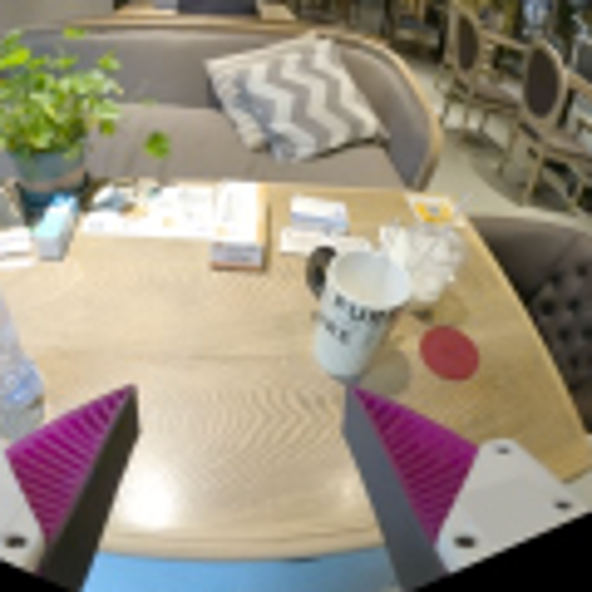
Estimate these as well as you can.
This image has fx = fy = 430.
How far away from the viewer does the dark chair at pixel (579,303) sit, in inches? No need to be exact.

35

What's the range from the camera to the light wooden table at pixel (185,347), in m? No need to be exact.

0.50

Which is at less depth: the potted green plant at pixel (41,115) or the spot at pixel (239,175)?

potted green plant at pixel (41,115)

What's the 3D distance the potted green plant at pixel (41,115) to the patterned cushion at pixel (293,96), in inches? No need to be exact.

36

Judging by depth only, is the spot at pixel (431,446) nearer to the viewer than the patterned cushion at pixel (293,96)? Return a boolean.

True

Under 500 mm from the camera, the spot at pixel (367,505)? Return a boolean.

True

